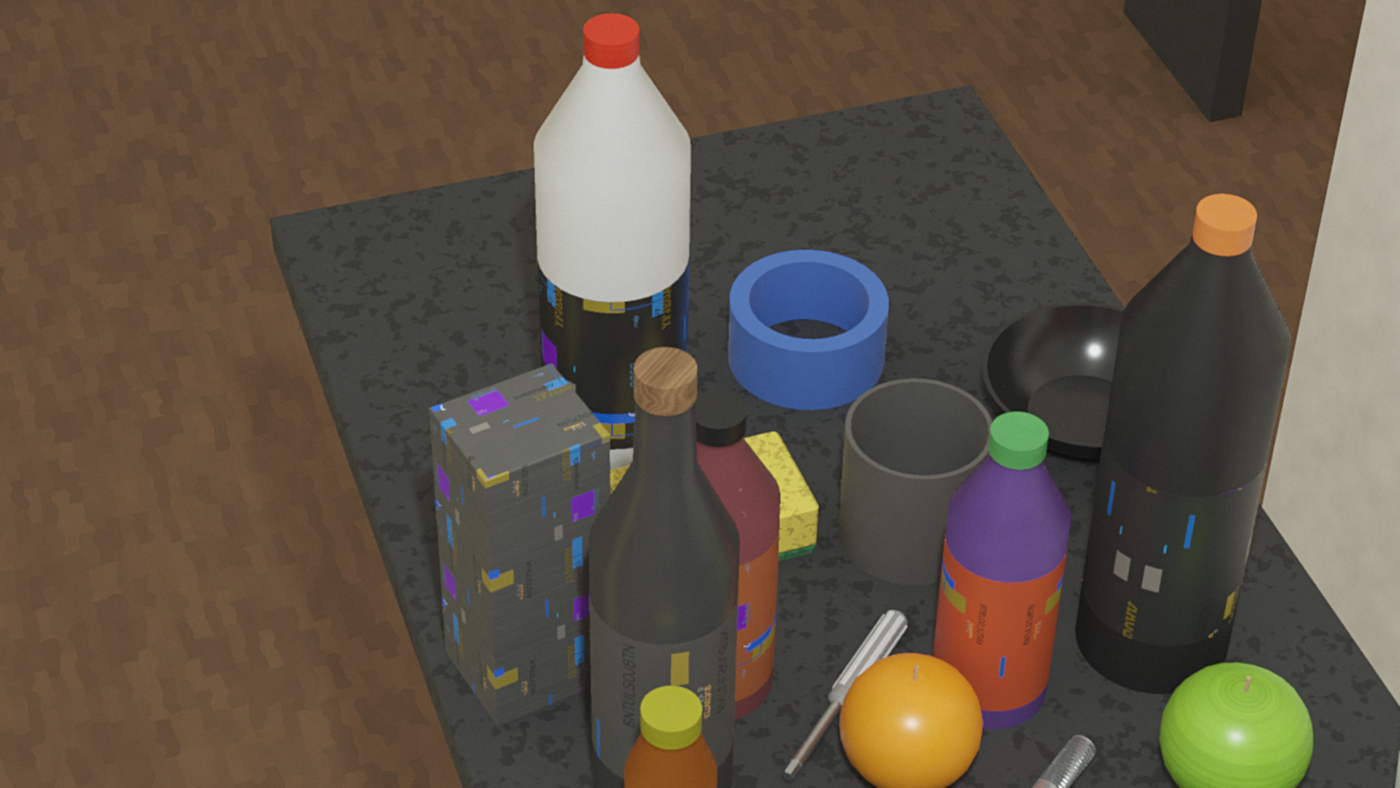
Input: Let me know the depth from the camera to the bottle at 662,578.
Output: 1.37 m
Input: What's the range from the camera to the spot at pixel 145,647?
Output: 2.80 m
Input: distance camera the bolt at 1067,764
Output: 1.52 m
